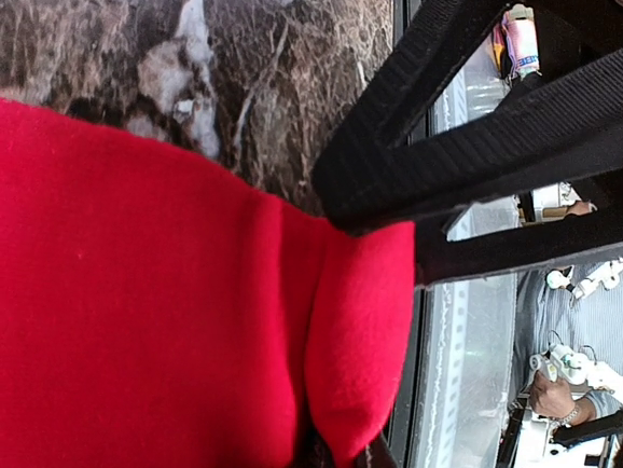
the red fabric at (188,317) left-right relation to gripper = Left.
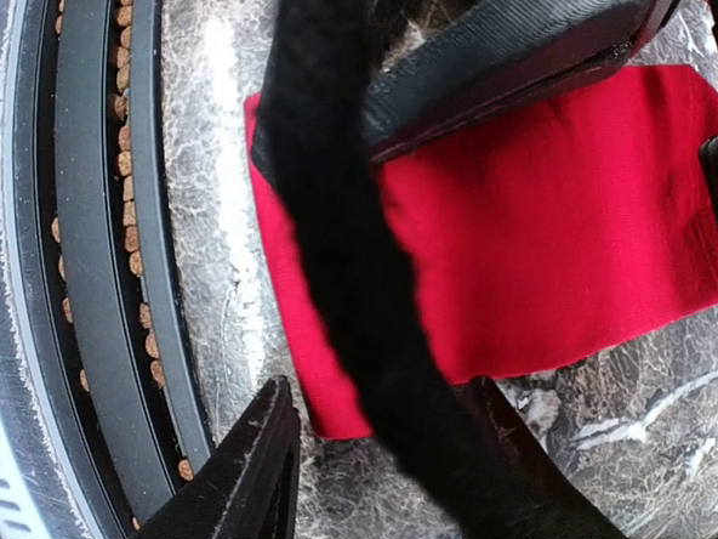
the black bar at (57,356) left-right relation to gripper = Left.
